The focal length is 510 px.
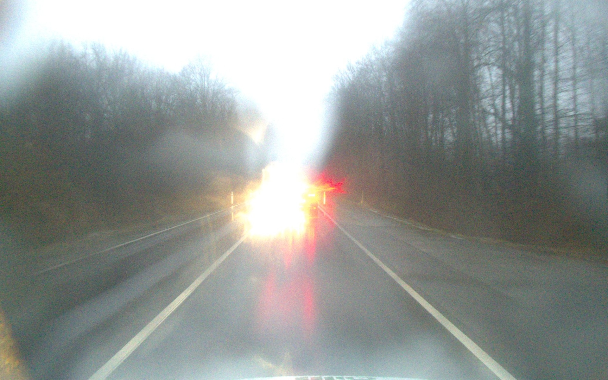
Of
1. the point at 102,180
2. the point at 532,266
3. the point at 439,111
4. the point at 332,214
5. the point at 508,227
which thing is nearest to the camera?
the point at 532,266

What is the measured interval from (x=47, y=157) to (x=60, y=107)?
2.75 metres

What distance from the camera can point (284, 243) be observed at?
23.8 metres

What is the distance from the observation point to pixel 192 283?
773cm

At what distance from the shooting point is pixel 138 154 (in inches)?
1275

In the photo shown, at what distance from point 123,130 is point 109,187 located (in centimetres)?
537

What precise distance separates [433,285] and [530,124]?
18.2 metres

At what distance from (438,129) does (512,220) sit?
12.9 meters

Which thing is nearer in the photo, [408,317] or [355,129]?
[408,317]

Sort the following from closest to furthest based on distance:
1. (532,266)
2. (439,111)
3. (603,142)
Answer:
(532,266), (603,142), (439,111)

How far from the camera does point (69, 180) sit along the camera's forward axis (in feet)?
77.3

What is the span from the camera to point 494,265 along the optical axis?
1162cm

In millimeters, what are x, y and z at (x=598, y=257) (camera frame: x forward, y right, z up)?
(13708, 7762, -1812)

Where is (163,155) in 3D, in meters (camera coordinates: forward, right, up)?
(39.05, -11.10, 2.26)

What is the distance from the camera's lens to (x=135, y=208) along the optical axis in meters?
31.1

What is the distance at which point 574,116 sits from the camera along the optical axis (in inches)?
683

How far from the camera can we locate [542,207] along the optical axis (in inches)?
744

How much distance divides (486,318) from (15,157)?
17695 millimetres

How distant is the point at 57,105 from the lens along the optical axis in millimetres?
26619

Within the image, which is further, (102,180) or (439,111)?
(439,111)

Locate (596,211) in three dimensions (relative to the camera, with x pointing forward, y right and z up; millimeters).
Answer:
(15432, 8674, -709)

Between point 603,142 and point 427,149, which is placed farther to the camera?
point 427,149

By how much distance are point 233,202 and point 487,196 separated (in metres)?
26.4
